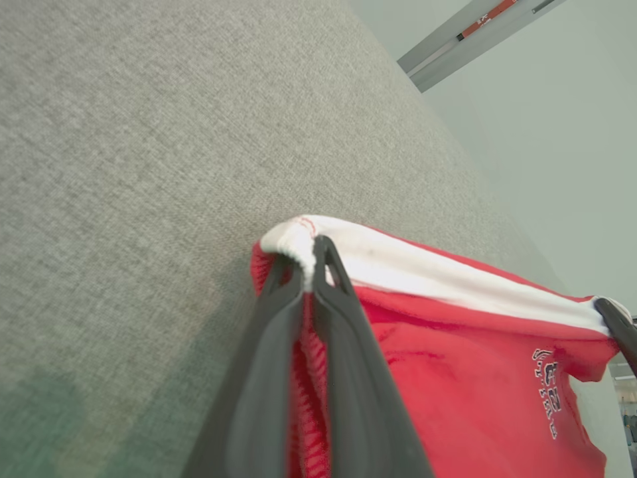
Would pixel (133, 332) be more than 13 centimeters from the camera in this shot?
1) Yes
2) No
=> 2)
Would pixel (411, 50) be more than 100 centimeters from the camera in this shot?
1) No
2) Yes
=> 1)
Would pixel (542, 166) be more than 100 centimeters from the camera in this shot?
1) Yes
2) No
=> 2)
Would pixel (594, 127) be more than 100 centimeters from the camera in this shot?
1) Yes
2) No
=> 2)
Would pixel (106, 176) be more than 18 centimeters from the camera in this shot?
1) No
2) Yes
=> 1)
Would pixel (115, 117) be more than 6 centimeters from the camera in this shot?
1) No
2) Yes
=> 2)
